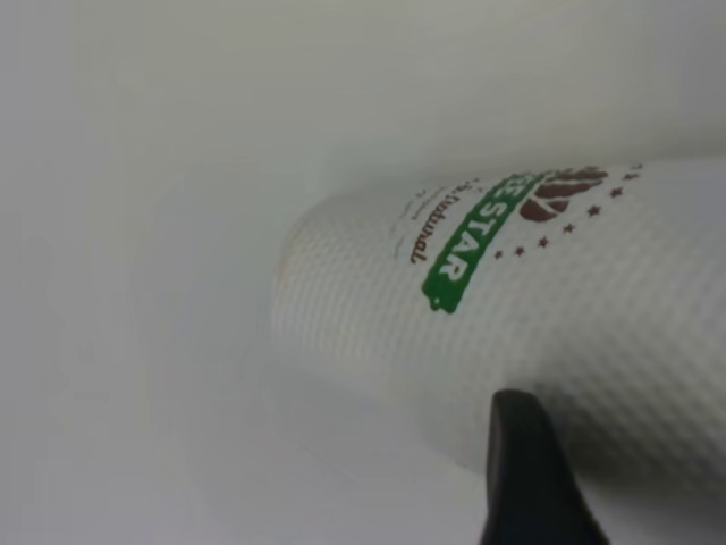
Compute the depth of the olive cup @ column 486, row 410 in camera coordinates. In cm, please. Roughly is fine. I can't tell, because I don't see any olive cup.
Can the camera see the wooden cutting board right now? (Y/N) N
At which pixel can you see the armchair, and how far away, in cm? I can't see the armchair here.
Where in the image can you see the cup? column 545, row 307
